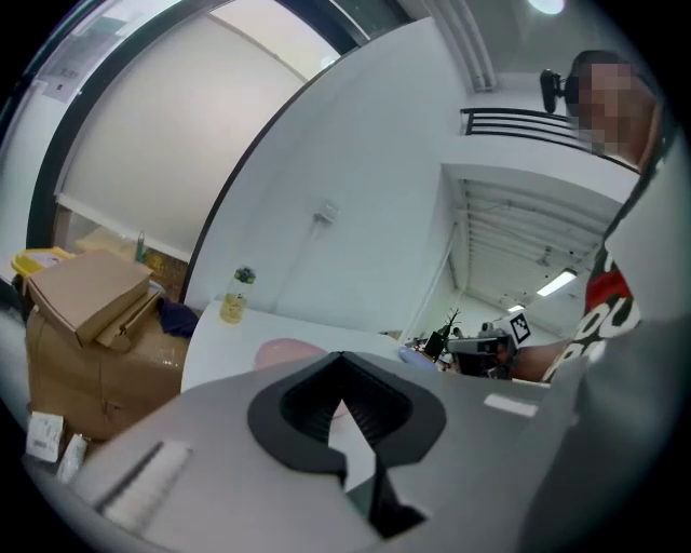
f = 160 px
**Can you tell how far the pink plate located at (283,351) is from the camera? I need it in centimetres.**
41.1 centimetres

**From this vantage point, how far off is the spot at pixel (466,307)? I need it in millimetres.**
4441 millimetres

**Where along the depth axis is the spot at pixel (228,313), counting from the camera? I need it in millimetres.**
412 millimetres

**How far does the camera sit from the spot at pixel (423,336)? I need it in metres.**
3.768 metres

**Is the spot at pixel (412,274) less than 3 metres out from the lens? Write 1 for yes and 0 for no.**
1

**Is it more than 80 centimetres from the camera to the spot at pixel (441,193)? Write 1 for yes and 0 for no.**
1

